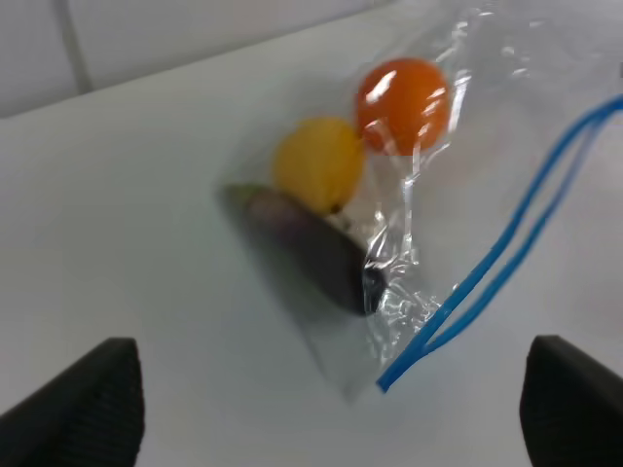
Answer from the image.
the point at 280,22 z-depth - 23.5 in.
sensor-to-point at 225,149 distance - 21.1 in.
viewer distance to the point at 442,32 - 24.4 in.
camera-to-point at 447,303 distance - 17.1 in.
